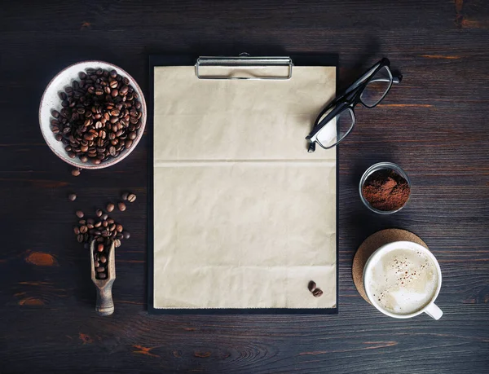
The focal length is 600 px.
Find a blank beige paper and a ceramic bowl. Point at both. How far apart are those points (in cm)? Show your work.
Blank beige paper: pixel (241, 191), depth ≈ 73.0 cm
Ceramic bowl: pixel (55, 104), depth ≈ 70.3 cm
Difference across the image ≈ 23.9 cm
Depth difference = 73.0 - 70.3 = 2.7 cm
Straight-line distance = √(difference across the image² + depth difference²) = √(23.9² + 2.7²) = 24.1 cm
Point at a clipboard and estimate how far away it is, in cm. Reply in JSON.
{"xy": [200, 74], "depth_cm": 72.8}
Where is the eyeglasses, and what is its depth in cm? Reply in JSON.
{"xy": [345, 105], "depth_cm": 69.4}
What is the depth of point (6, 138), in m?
0.737
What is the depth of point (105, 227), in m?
0.730
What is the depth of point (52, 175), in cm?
73.7
